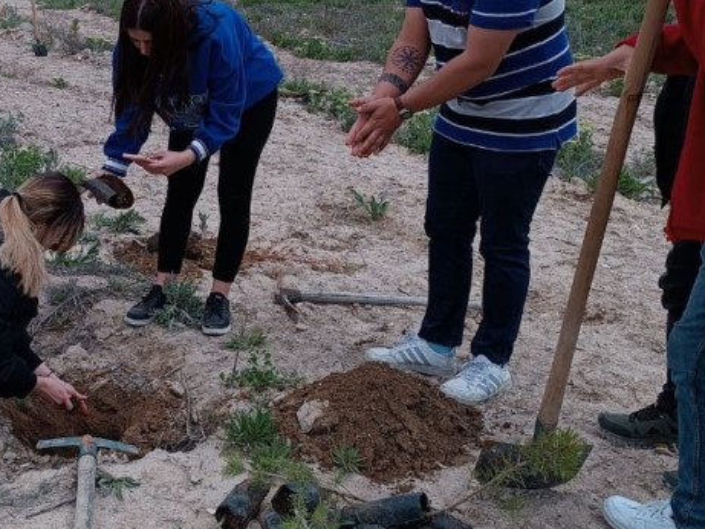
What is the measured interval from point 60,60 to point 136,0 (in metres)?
9.16

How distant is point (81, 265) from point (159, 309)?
2.47 feet

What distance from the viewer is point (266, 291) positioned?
5.02 m

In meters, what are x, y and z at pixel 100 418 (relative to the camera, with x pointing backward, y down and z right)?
(-3.99, 0.60, -0.98)

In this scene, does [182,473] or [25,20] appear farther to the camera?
[25,20]

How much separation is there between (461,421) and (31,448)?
1573mm

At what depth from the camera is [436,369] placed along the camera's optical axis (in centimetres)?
414

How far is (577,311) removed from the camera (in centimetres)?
305

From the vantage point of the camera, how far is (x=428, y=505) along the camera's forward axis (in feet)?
10.4

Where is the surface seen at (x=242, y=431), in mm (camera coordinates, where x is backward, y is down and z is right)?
(-3550, 566, -379)

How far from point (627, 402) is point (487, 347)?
660 mm

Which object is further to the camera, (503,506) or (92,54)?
(92,54)

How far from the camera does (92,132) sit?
26.4ft

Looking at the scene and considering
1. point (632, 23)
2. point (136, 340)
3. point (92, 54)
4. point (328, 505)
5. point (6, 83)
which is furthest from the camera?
point (632, 23)

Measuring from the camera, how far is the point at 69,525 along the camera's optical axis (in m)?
3.05

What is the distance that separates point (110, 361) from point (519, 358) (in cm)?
170

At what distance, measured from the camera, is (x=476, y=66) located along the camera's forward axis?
3.29 m

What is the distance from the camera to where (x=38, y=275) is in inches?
135

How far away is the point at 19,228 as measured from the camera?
3.34 meters

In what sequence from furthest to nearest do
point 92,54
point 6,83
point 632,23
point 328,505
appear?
point 632,23
point 92,54
point 6,83
point 328,505

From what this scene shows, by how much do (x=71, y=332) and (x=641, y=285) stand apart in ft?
9.56

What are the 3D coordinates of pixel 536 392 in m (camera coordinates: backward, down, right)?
(-4.13, 0.48, 0.68)

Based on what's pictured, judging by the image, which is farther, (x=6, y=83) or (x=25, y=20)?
(x=25, y=20)
